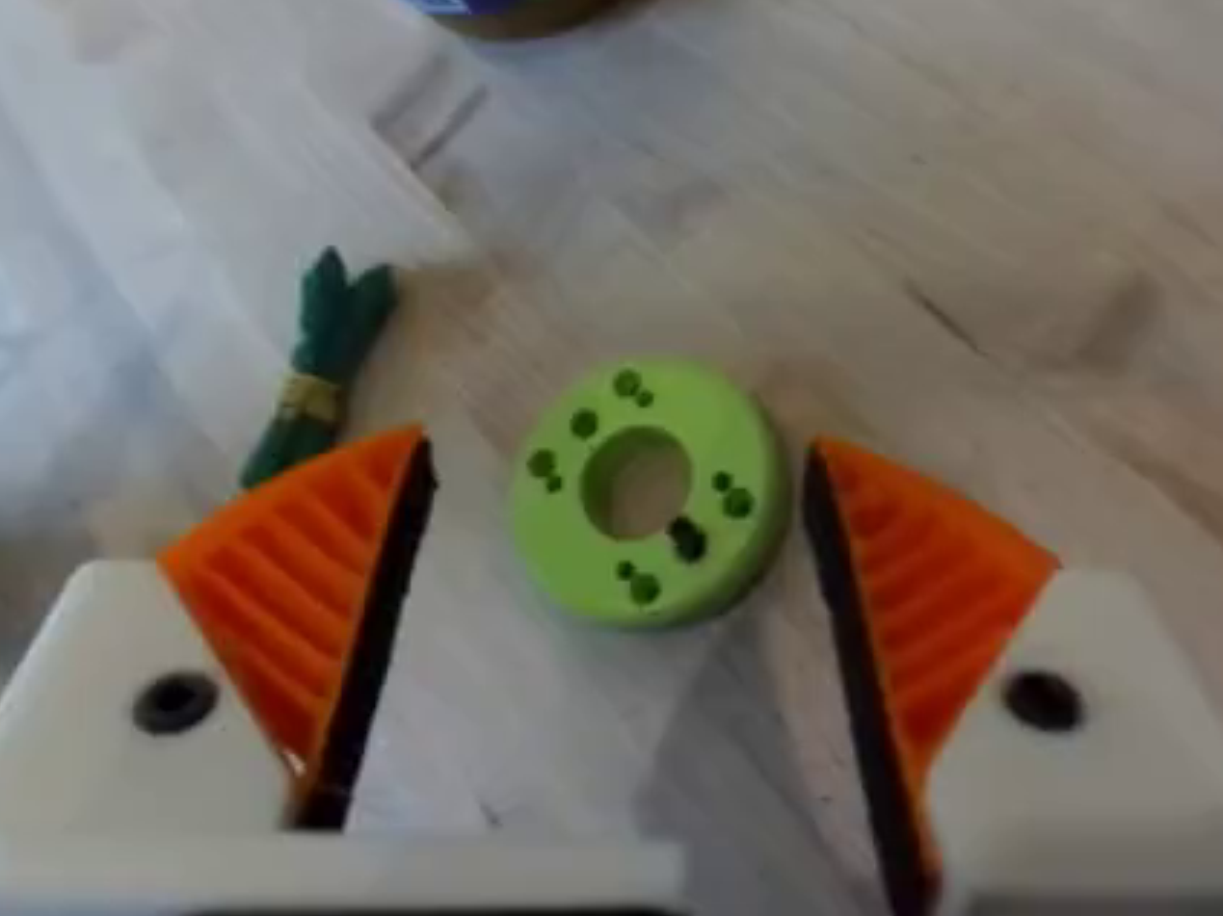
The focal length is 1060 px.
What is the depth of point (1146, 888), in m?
0.123
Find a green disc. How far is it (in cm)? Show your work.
Location: (640, 582)
Edge pixels: (649, 362), (649, 625)
Span in the image = 625 − 362 = 263 px
Physical span ≈ 8.6 cm
Depth = focal length × physical span ÷ span in the image = 1060 × 8.6 ÷ 263 = 34.7 cm
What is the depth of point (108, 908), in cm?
11.8
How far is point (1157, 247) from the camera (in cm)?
31.5
